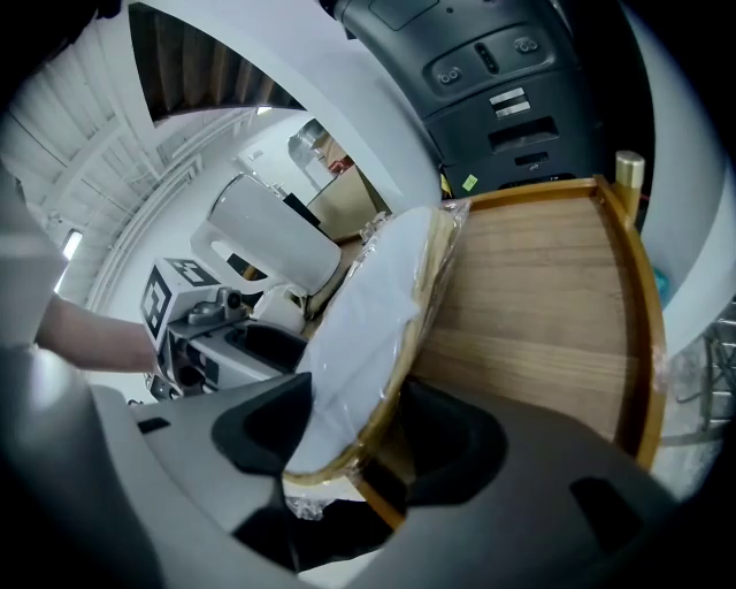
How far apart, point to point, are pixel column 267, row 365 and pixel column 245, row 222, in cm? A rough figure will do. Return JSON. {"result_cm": 26}
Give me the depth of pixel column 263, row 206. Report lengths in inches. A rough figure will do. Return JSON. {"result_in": 11}
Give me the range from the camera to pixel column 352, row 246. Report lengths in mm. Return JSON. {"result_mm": 361}
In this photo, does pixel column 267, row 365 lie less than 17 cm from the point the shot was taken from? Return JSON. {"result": true}
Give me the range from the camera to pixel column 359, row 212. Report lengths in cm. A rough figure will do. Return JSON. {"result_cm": 69}
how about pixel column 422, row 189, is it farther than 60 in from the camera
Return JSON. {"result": false}
